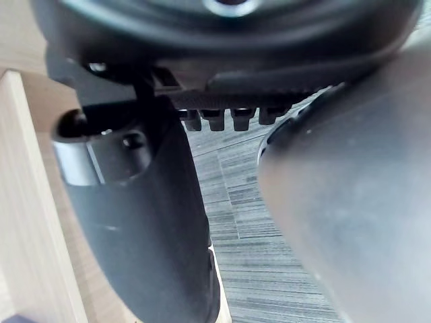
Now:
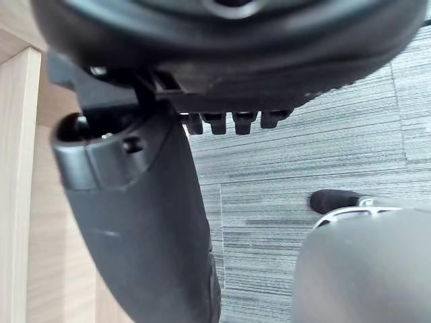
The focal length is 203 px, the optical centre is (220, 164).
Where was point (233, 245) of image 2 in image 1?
[239, 202]
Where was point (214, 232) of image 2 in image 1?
[220, 194]
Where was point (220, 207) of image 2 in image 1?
[221, 171]
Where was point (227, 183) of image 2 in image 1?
[223, 148]
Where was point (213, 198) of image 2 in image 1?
[214, 165]
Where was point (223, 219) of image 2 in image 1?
[226, 181]
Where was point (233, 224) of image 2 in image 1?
[235, 184]
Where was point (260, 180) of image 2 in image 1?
[251, 138]
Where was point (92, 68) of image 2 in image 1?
on the gripper
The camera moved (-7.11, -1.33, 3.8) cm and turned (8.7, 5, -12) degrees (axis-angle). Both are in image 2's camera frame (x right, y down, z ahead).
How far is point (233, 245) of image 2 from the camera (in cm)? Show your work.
Match in image 1: (239, 202)
Lens distortion: small
Without the rotation = (239, 202) rotated by (-8.7, -5, 12) degrees = (210, 236)
Shift in x = 210 - 233 = -23 px
Pixels from centre = 210 - 220 = -10 px
Depth = (focal length * move right - pixels from centre * move ahead) / shift = (203 * (-7.11) - (-10) * 3.8) / (-23) = (-1443.33 - (-38)) / (-23) = -1405.33 / (-23) = 61.1 cm
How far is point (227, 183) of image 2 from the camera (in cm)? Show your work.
Match in image 1: (223, 148)
Lens distortion: small
Without the rotation = (223, 148) rotated by (-8.7, -5, 12) degrees = (205, 178)
Shift in x = 205 - 227 = -22 px
Pixels from centre = 205 - 220 = -15 px
Depth = (focal length * move right - pixels from centre * move ahead) / shift = (203 * (-7.11) - (-15) * 3.8) / (-22) = (-1443.33 - (-57)) / (-22) = -1386.33 / (-22) = 63.0 cm
